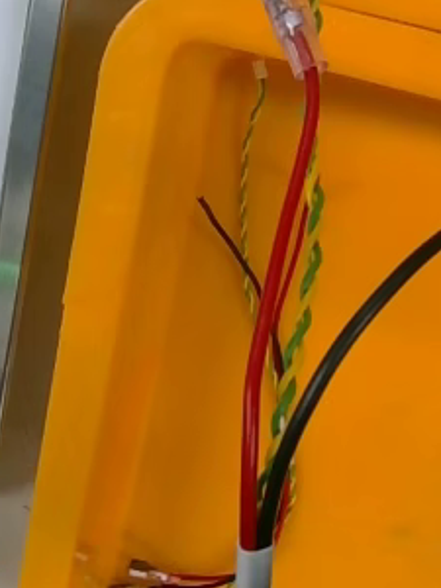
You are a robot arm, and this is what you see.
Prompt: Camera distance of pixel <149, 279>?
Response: That's 9.6in.

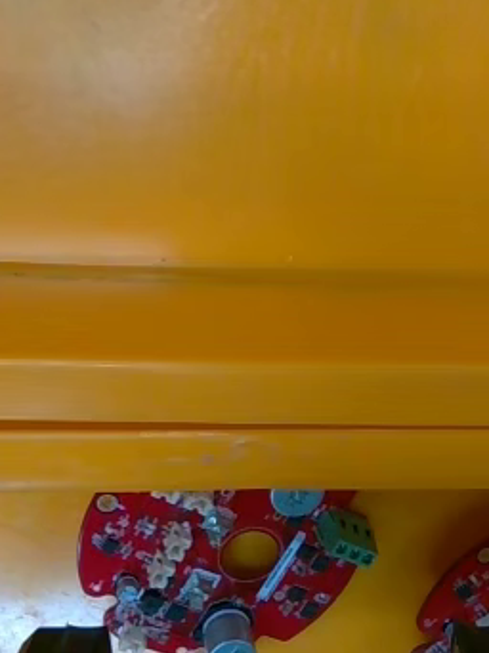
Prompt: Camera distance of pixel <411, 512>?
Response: That's 9.9in.

